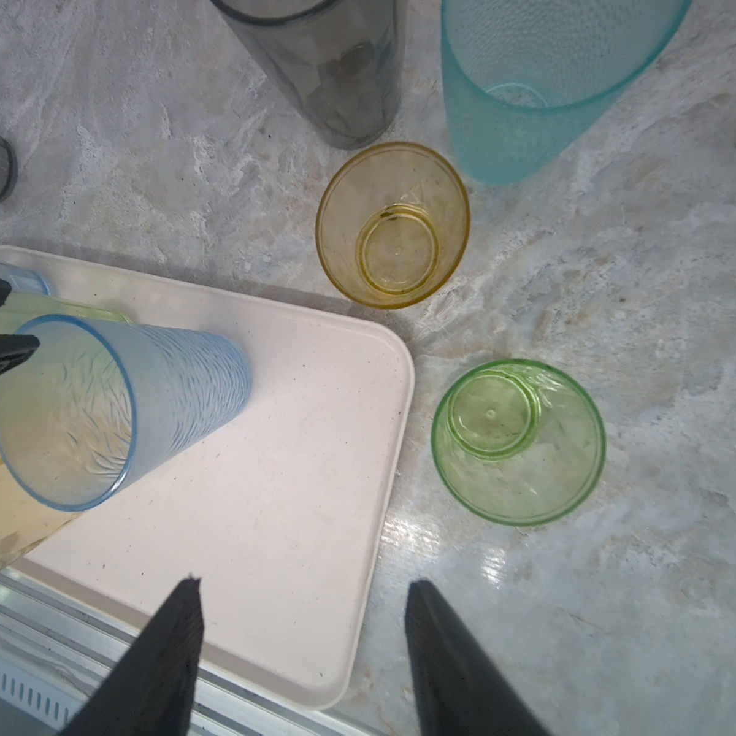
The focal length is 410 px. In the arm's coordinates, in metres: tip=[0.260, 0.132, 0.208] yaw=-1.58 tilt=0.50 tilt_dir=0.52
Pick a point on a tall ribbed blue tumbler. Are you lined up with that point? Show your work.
Tall ribbed blue tumbler: at (509, 116)
Where the gripper would land: (389, 435)
Offset right in the picture ≈ 0.054 m
Offset up in the picture ≈ 0.138 m
Picture right, in the arm's axes = (cos(yaw), sin(yaw)) = (cos(-1.58), sin(-1.58)) = (-0.009, -1.000)
Picture up, in the arm's axes = (-sin(yaw), cos(yaw)) = (1.000, -0.009)
Move = offset right × picture right + offset up × picture up = 0.054 × (-0.009, -1.000) + 0.138 × (1.000, -0.009) = (0.138, -0.055) m
Target = tip + move = (0.260, 0.132) + (0.138, -0.055) = (0.398, 0.077) m
Distance to move = √(0.138² + (-0.055)²) = 0.149 m
Lined up (within 0.02 m)? 0.149 ≥ 0.02, so no
